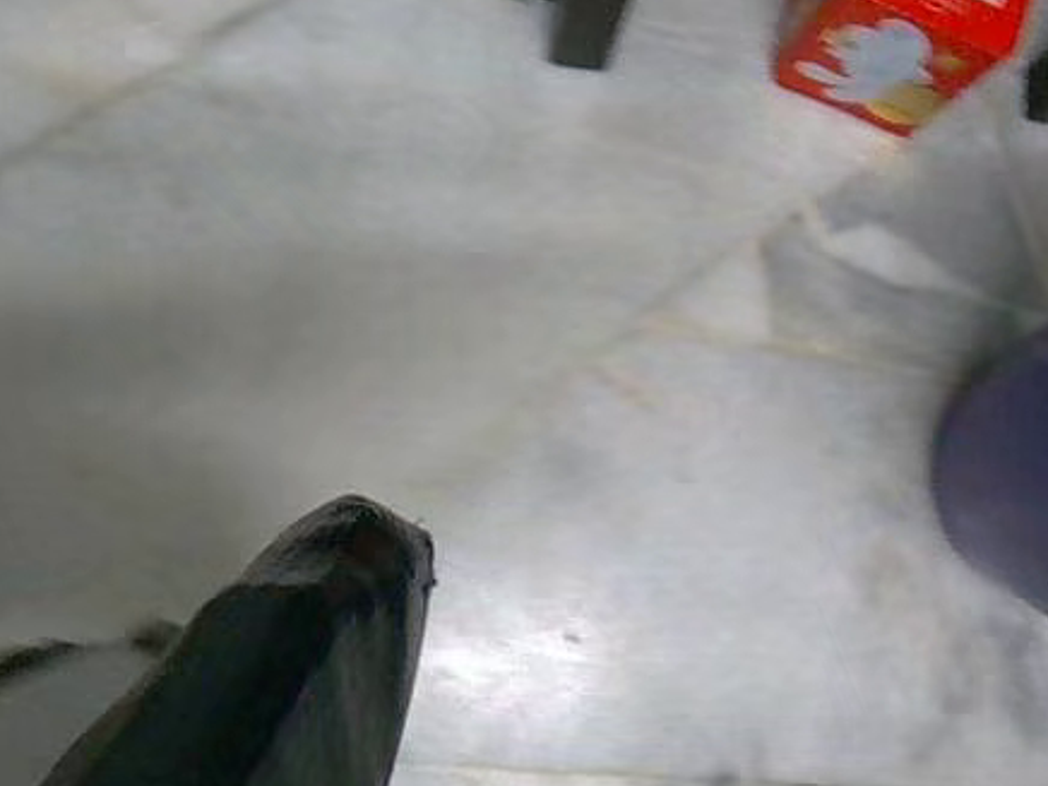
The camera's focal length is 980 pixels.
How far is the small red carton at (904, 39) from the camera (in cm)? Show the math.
True size ~ 14.1 cm
Edge pixels: (782, 39), (1015, 39)
Size in pixels = 1015 - 782 = 233 px
Distance from the camera = focal length * true size / size in pixels = 980 * 14.1 / 233 = 59.3 cm
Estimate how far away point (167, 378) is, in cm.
57.9
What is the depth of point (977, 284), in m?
0.69
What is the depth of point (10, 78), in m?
0.55
